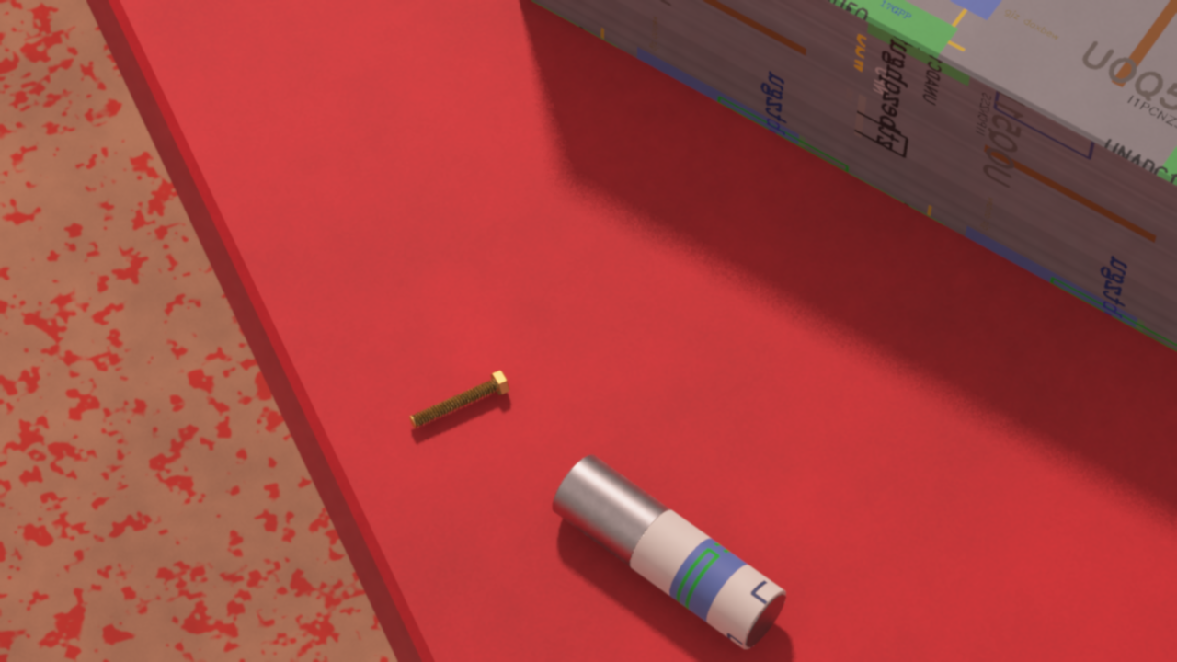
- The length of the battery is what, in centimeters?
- 5.2 centimetres.
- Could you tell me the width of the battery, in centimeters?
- 1.4 centimetres.
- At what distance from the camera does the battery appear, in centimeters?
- 79.8 centimetres.
